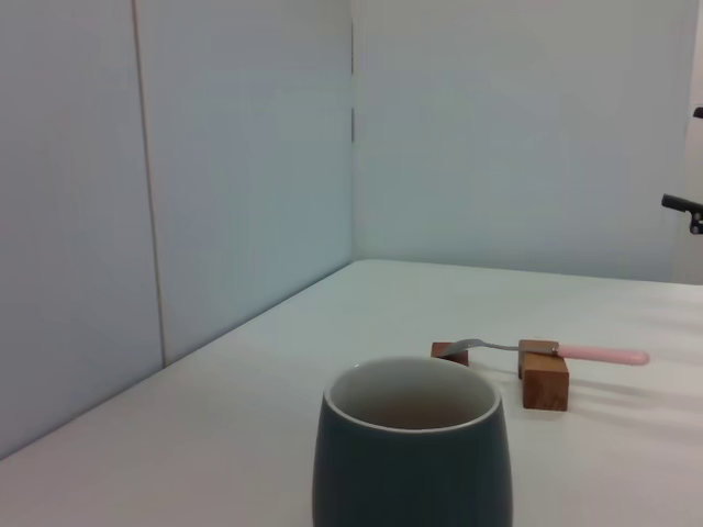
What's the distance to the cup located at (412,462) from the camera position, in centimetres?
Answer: Approx. 25.7cm.
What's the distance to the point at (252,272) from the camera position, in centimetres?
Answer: Approx. 66.5cm.
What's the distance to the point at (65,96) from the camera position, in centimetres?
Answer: Approx. 43.3cm.
